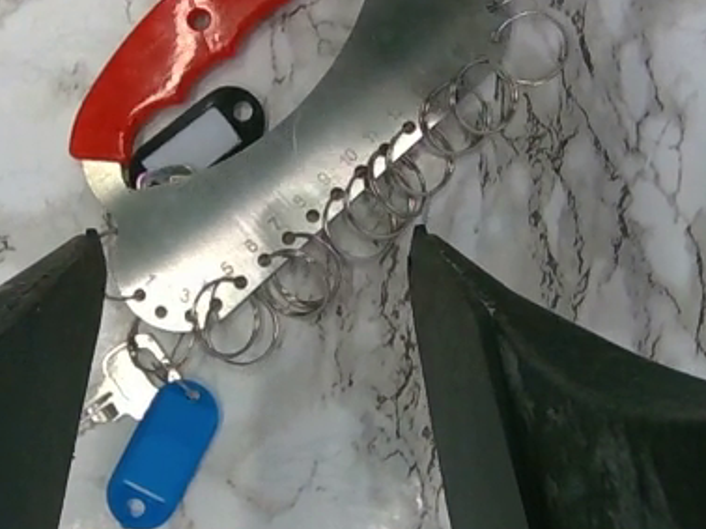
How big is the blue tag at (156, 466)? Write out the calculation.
Actual span ≈ 4.8 cm
Edge pixels: (126, 528), (197, 386)
Span in the image = √((197 − 126)² + (528 − 386)²) = 159 px
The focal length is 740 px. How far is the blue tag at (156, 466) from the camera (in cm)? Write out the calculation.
Depth = focal length × actual span / span in the image = 740 × 4.8 / 159 = 22.3 cm
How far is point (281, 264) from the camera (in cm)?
23.2
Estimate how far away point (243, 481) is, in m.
0.226
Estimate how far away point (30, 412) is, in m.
0.108
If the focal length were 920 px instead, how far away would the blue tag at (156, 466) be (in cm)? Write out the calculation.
Depth = focal length × actual span / span in the image = 920 × 4.8 / 159 = 27.8 cm
